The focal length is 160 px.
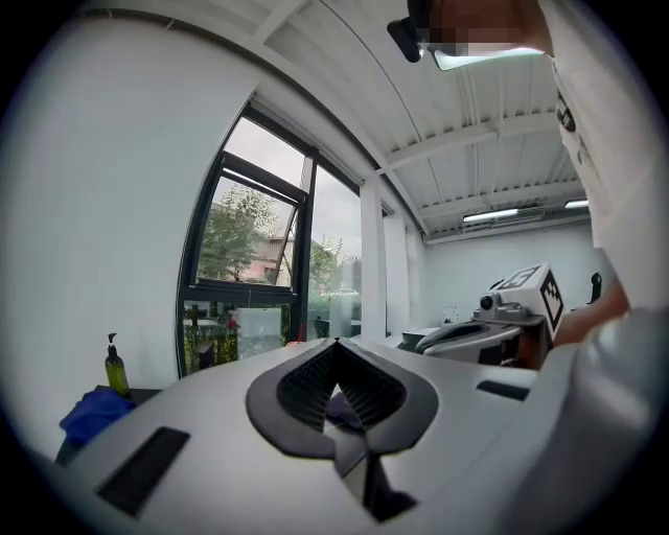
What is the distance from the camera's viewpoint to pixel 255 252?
3.341 feet

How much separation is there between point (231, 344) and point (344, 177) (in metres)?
2.121

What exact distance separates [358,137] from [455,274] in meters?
4.050

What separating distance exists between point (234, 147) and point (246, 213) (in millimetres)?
577

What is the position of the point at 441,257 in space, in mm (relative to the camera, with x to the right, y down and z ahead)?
(2953, -178, 3949)

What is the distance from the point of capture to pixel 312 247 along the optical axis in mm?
1493

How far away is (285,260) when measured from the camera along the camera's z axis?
120.0cm

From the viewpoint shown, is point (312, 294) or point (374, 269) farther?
point (374, 269)

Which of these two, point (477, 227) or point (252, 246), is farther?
point (477, 227)

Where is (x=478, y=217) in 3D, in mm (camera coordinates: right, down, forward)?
(3120, -1015, 2706)

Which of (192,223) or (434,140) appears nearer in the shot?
(192,223)

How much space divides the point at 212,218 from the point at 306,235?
67.5 centimetres

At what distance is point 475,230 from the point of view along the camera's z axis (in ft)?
11.319

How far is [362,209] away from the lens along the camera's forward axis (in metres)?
1.938

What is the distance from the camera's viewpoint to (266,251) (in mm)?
1081

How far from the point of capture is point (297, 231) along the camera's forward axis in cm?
124.9

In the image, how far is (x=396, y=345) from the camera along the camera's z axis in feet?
6.125

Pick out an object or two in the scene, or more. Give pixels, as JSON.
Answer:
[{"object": "blue cloth", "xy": [95, 413]}]
